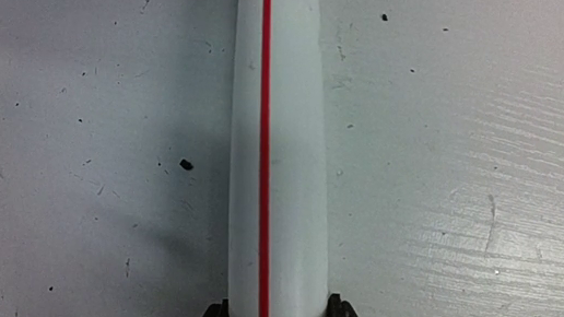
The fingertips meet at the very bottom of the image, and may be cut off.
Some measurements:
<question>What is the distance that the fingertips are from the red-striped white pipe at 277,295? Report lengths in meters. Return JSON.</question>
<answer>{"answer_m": 0.011}</answer>
